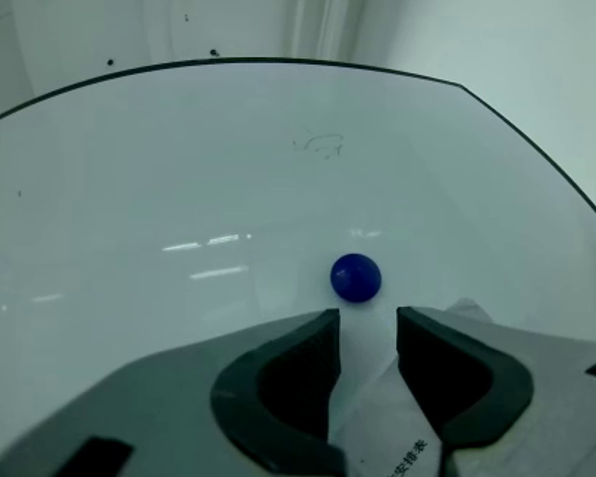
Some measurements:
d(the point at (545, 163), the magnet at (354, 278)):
44.2cm
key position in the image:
key not found
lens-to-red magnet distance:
no red magnet in view
